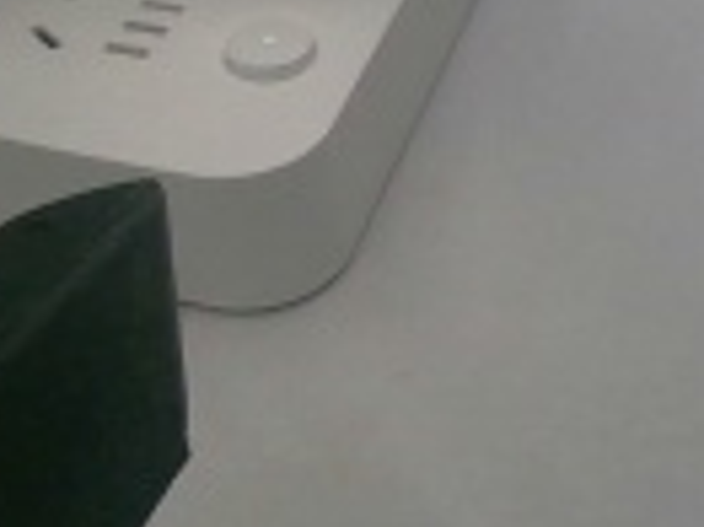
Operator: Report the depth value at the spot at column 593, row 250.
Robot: 207 millimeters.
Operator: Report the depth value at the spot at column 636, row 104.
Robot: 232 millimeters.
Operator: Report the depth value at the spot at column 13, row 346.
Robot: 70 millimeters.
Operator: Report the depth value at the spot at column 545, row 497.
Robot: 175 millimeters.
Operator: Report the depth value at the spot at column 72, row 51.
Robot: 201 millimeters.
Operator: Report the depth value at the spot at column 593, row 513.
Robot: 172 millimeters.
